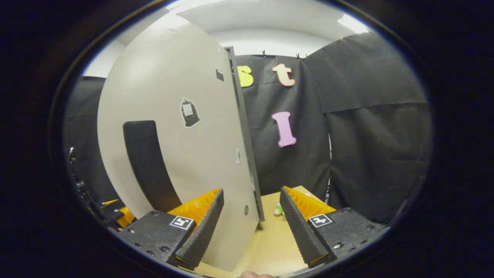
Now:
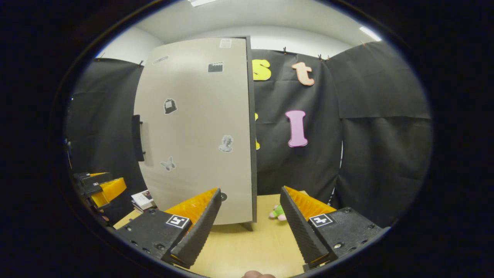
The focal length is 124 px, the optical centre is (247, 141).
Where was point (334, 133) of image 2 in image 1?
[320, 128]
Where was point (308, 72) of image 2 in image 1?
[289, 73]
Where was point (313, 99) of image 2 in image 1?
[296, 99]
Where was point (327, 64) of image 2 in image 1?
[305, 62]
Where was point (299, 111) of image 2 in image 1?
[284, 112]
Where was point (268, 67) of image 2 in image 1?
[249, 73]
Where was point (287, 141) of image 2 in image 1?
[277, 142]
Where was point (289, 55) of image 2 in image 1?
[268, 58]
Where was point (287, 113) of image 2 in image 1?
[273, 116]
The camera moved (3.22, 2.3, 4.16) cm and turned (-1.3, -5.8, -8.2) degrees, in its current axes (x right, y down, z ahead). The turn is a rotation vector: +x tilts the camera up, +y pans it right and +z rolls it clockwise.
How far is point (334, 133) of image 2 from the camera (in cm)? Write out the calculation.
Match in image 1: (320, 128)
Lens distortion: too large to triangulate
Depth by eye ≈ 79.3 cm
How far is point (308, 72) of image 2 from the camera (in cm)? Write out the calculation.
Match in image 1: (289, 73)
Lens distortion: too large to triangulate
Depth by eye ≈ 80.6 cm
